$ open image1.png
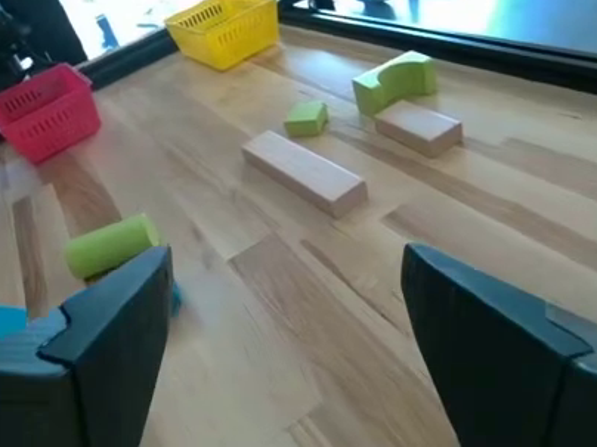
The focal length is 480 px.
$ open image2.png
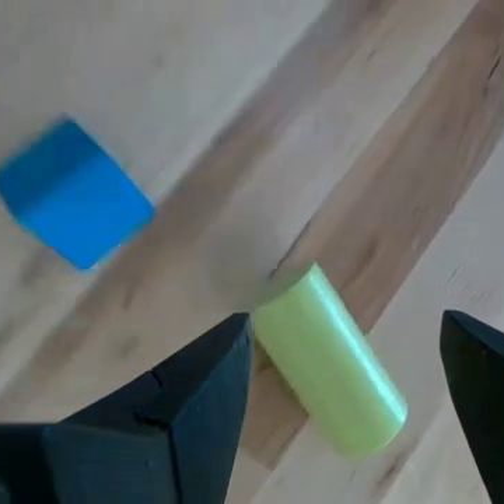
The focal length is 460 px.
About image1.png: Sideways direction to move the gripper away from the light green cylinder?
Right.
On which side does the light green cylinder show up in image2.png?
Right.
